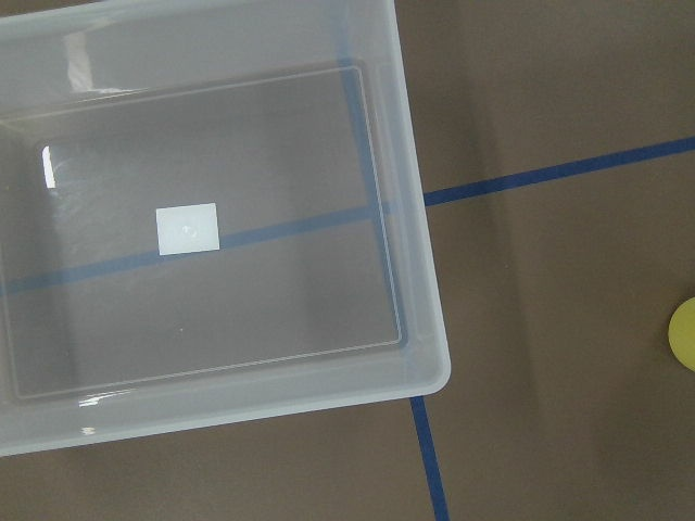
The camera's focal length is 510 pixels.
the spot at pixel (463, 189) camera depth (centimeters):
37.7
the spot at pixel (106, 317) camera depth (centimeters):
37.4
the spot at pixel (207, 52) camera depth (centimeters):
34.3
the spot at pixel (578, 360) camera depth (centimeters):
37.1
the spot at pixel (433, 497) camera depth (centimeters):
36.8
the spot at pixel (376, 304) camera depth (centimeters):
37.3
